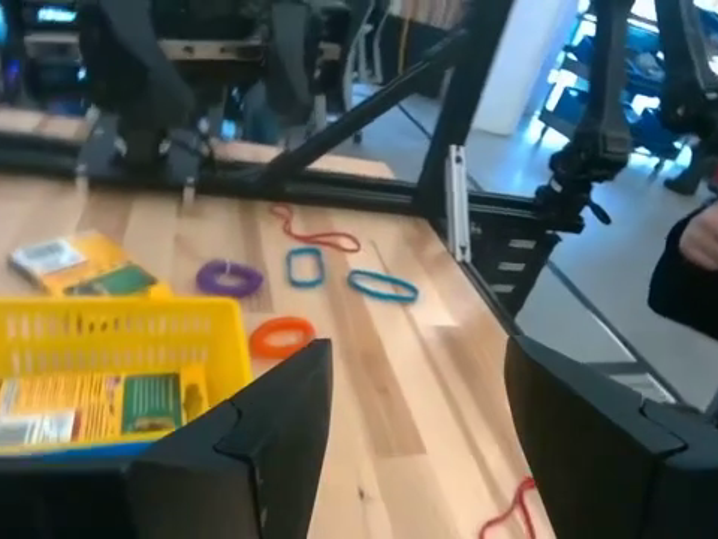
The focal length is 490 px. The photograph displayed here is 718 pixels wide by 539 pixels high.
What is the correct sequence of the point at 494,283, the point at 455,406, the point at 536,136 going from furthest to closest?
the point at 536,136 → the point at 494,283 → the point at 455,406

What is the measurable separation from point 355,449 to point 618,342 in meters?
2.175

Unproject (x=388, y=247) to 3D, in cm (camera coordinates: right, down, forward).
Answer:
(3.5, -2.6, 58.1)

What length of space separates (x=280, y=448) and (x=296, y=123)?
211 millimetres

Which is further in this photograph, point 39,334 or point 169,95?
point 39,334

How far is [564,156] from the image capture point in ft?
2.397

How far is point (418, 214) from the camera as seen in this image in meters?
0.673

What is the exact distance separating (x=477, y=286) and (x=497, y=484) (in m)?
0.261

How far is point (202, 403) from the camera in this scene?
0.312 m

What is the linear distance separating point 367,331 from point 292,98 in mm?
241

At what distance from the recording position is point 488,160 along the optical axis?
366.0 centimetres

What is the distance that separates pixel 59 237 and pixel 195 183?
158mm

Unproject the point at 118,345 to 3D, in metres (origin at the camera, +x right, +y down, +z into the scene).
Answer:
(-0.160, 0.051, 0.330)

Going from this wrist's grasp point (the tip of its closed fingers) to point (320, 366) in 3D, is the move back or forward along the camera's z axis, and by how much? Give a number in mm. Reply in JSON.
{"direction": "back", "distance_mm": 19}

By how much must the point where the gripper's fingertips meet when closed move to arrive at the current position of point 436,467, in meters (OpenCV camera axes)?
(0.038, 0.117, 0.222)

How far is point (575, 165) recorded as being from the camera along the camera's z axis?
71.0cm

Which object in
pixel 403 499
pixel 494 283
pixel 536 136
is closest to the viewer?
pixel 403 499

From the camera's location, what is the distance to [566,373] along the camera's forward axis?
8.3 cm

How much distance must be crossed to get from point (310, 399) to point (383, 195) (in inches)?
23.73

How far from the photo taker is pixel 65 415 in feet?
0.943

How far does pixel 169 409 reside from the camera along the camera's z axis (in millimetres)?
307

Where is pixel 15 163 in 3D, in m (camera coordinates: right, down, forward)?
(-0.359, -0.110, 0.521)

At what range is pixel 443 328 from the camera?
0.469 m

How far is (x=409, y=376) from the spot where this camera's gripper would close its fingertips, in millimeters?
303

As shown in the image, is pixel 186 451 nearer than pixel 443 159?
Yes

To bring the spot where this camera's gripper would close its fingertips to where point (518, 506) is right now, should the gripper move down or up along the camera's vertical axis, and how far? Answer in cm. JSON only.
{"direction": "down", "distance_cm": 14.0}

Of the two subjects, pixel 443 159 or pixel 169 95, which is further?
pixel 443 159
